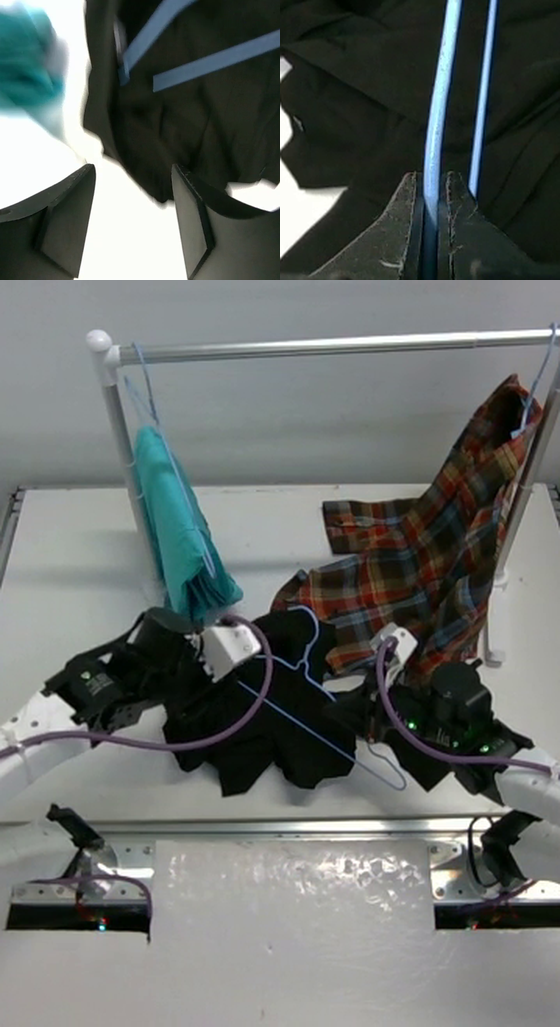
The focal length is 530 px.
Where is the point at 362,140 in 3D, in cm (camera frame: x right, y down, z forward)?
(-3.0, 0.0, 28.2)

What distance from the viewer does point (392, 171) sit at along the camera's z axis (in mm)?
254

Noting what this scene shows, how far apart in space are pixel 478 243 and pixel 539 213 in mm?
135

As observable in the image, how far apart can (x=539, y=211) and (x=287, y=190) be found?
176 millimetres

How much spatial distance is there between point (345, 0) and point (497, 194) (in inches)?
6.37

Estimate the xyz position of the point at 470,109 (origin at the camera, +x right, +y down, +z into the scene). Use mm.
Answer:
(24, -14, 249)

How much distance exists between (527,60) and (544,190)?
67 millimetres

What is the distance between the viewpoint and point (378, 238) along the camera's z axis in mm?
99

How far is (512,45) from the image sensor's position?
26.2 centimetres

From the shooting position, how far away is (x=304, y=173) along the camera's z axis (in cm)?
33.1

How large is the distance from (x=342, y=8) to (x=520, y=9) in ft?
0.367

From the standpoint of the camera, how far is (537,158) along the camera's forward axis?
9.05 inches

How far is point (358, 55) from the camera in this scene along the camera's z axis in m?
0.275

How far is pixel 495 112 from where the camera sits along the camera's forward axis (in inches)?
9.47

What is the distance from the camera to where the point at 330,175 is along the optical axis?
31.6 cm

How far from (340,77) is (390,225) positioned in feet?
0.595

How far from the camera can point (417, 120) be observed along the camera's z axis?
25.3 centimetres

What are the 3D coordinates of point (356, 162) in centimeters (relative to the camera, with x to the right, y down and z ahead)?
(-3.5, 1.2, 29.6)
